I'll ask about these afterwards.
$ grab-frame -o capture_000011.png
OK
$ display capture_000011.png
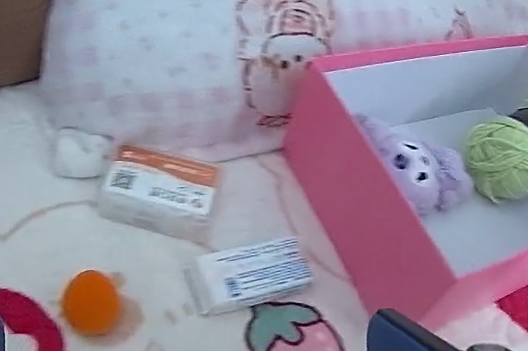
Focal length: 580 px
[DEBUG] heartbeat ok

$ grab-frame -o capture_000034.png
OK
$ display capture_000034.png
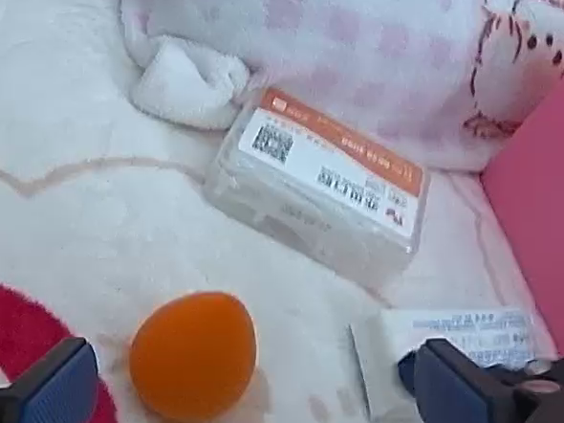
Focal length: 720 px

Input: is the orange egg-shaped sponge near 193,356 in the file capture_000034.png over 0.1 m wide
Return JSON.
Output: {"value": false}
